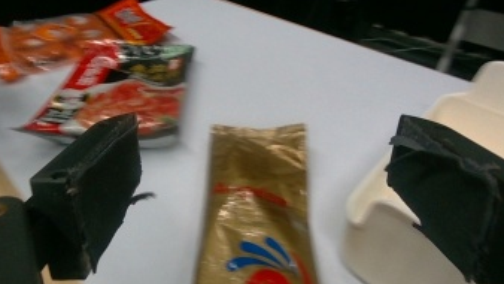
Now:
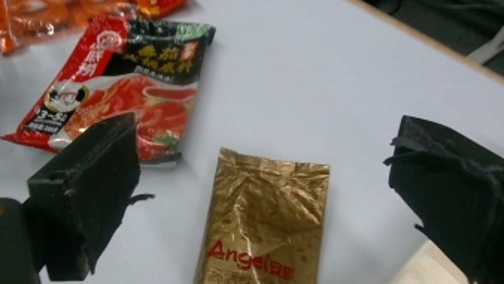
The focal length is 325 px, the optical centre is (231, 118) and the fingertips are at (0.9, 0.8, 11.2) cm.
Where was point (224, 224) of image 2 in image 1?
[222, 171]
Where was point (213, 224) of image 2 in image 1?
[214, 174]
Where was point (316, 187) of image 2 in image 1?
[297, 142]
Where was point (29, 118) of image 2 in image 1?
[38, 115]
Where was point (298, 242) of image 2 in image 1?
[289, 181]
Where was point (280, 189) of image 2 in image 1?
[266, 148]
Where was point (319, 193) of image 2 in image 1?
[300, 147]
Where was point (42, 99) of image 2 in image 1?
[48, 102]
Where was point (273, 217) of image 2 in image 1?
[263, 165]
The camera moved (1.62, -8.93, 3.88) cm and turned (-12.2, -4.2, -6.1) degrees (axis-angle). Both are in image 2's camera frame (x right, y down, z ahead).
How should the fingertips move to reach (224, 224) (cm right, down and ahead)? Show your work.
In image 1: (222, 171)
Lens distortion: small
With the camera's turn undone = (222, 171) rotated by (12.2, 4.2, 6.1) degrees = (244, 101)
Disparity in y = 101 - 224 = -123 px
Pixels from centre = 101 - 118 = -17 px
Depth = (focal length × move down - pixels from centre × move ahead) / disparity = (325 × (-8.93) - (-17) × 3.88) / (-123) = (-2902.25 - (-65.96)) / (-123) = -2836.29 / (-123) = 23.1 cm
Right of the camera = (x - centre x) × depth / focal length = (224 - 231) × 23.1 / 325 = -0.5 cm
Down from the camera = (y - centre y) × depth / focal length = (224 - 118) × 23.1 / 325 = 7.5 cm
Offset = (right, down, depth) - fingertips = (-0.5, 7.5, 23.1) - (0.9, 0.8, 11.2) = (-1.4, 6.7, 11.9) cm
Between the fingers? no
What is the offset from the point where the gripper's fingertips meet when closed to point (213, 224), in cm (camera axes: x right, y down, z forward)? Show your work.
In image 1: (214, 174)
Lens distortion: small
With the camera's turn undone = (214, 174) rotated by (12.2, 4.2, 6.1) degrees = (236, 103)
Disparity in y = 103 - 224 = -121 px
Pixels from centre = 103 - 118 = -15 px
Depth = (focal length × move down - pixels from centre × move ahead) / disparity = (325 × (-8.93) - (-15) × 3.88) / (-121) = (-2902.25 - (-58.2)) / (-121) = -2844.05 / (-121) = 23.5 cm
Right of the camera = (x - centre x) × depth / focal length = (213 - 231) × 23.5 / 325 = -1.3 cm
Down from the camera = (y - centre y) × depth / focal length = (224 - 118) × 23.5 / 325 = 7.7 cm
Offset = (right, down, depth) - fingertips = (-1.3, 7.7, 23.5) - (0.9, 0.8, 11.2) = (-2.2, 6.9, 12.3) cm
Between the fingers? no
